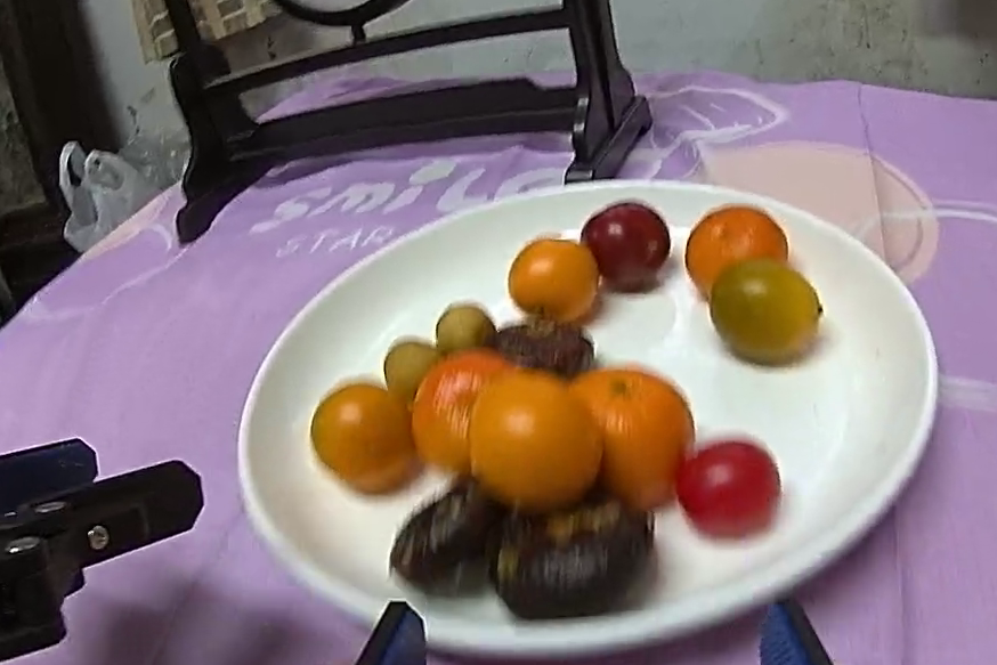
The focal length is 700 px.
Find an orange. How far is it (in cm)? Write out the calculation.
Position in the image: (535, 440)
Opposite edges: (467, 429), (602, 454)
Span in pixels = √((602 − 467)² + (454 − 429)²) = 137 px
Physical span ≈ 3.7 cm
Depth = focal length × physical span ÷ span in pixels = 700 × 3.7 ÷ 137 = 18.9 cm
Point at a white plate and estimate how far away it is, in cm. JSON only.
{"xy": [881, 423], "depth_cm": 22.0}
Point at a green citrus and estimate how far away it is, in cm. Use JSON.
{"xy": [764, 309], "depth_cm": 24.8}
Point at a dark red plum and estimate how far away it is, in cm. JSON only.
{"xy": [627, 246], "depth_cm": 29.6}
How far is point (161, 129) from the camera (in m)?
1.247
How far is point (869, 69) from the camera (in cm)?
86.8
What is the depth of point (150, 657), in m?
0.206
